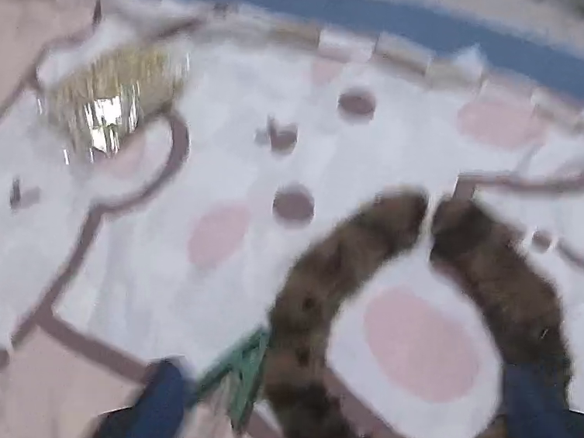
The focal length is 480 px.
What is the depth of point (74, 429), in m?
0.183
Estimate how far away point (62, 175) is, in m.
0.261
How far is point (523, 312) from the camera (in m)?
0.223
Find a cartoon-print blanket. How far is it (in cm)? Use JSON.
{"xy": [29, 277], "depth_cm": 22.3}
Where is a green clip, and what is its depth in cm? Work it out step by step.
Position in the image: (244, 357)
Endpoints: (211, 365), (260, 385)
Apparent size = √((260 − 211)² + (385 − 365)²) = 53 px
Real size ≈ 2.4 cm
Depth = focal length × real size / apparent size = 480 × 2.4 / 53 = 21.7 cm
